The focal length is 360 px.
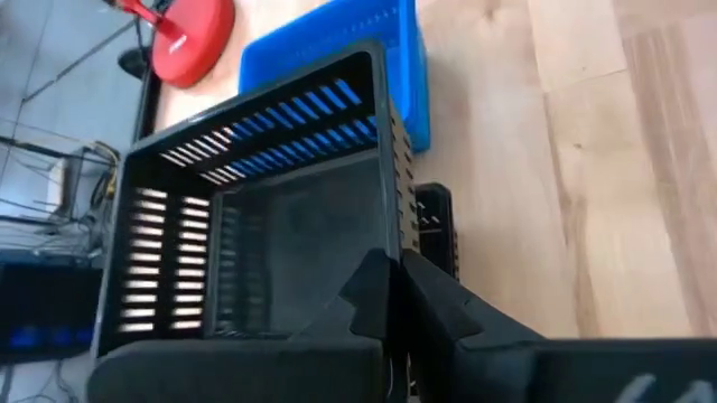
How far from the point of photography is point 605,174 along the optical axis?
0.20 meters

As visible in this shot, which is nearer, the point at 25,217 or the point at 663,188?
the point at 663,188

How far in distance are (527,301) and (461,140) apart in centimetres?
11.5

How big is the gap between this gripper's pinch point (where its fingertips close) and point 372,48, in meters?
0.07

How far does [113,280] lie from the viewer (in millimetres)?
171

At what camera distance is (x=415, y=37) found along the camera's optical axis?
0.756 ft

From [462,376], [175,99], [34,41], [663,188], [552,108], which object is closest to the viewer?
[462,376]

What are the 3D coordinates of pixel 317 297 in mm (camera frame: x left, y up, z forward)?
(21, -44, 172)

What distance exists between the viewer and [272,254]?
0.19 metres

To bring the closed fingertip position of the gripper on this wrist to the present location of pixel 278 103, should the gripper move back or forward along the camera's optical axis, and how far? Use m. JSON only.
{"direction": "forward", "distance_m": 0.037}

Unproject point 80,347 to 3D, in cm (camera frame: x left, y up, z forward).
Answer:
(166.8, -84.6, 212.8)

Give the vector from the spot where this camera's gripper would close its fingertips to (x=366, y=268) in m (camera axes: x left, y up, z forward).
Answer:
(0.009, 0.004, -0.020)

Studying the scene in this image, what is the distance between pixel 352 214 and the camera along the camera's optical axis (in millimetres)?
171

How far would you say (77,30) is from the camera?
3.40 meters

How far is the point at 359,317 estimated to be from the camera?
6.5 centimetres

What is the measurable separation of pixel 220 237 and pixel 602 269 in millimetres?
215

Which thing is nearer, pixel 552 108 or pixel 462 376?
pixel 462 376

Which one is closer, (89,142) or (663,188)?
(663,188)

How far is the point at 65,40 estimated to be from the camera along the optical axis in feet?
11.49

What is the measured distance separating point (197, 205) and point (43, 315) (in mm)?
2457

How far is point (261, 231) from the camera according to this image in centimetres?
20.0

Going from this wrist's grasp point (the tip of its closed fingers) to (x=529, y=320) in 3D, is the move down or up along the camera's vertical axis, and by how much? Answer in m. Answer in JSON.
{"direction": "down", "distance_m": 0.048}

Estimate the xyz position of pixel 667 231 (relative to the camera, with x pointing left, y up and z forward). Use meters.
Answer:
(-0.158, -0.013, 0.185)

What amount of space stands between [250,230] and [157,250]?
1.90 inches

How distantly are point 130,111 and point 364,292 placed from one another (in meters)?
2.90

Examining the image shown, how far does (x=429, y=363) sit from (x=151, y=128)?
1.821ft

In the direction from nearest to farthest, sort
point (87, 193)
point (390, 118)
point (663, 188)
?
point (390, 118)
point (663, 188)
point (87, 193)
